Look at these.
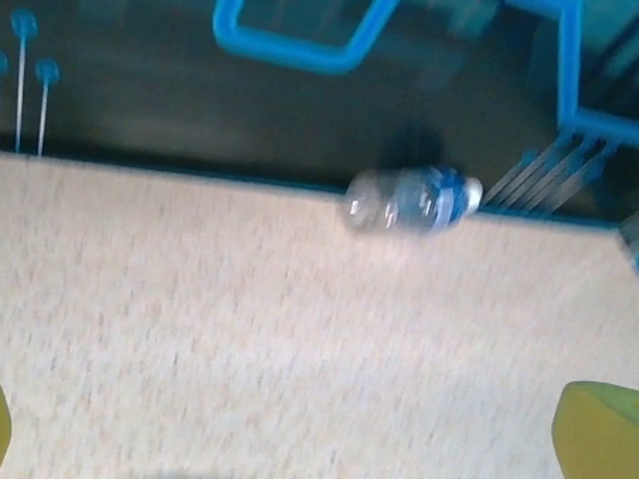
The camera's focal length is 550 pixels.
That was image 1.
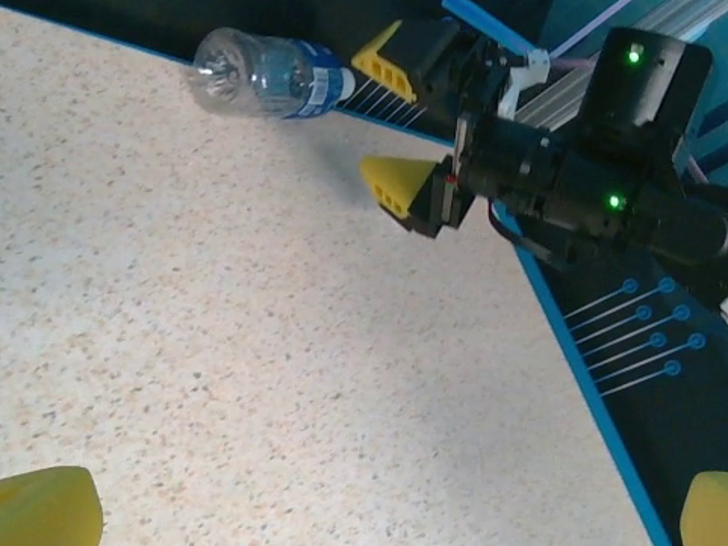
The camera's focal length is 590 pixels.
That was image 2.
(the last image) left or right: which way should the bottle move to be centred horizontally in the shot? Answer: Right
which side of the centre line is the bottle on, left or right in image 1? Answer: Right
